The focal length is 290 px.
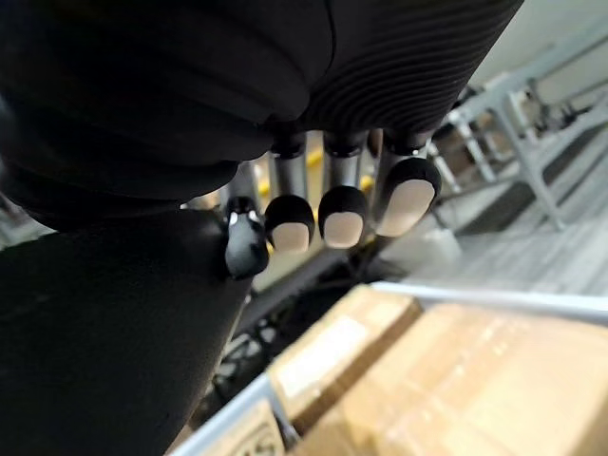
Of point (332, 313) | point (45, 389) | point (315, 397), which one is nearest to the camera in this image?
point (45, 389)

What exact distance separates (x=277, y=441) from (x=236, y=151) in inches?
13.45

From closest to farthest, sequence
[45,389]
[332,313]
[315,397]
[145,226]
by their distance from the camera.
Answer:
[45,389]
[145,226]
[315,397]
[332,313]

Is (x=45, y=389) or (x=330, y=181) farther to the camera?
(x=330, y=181)

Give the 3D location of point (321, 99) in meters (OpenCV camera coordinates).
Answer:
(0.006, -0.037, 0.076)

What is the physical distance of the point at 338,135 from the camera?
9.6 centimetres

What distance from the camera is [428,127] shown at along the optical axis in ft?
0.290

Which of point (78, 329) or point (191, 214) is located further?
point (191, 214)

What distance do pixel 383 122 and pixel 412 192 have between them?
27mm

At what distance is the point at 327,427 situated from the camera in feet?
0.884

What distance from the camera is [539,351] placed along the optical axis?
8.05 inches

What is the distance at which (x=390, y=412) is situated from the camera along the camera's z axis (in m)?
0.241

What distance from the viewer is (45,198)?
69mm

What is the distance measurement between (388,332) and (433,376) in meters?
0.119

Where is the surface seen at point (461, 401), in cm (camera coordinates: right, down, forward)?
(11.8, 11.8, 20.9)

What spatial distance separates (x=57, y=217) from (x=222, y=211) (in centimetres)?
4.7

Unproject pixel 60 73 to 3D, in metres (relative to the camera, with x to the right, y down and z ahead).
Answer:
(-0.039, -0.027, 0.047)

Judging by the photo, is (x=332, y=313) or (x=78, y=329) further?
(x=332, y=313)

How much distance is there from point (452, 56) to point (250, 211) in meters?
0.073

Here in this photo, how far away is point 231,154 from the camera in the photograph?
7.0 cm

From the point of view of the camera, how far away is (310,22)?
0.170 feet

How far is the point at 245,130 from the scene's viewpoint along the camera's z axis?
6.7 centimetres

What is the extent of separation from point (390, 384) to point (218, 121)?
28.3 cm
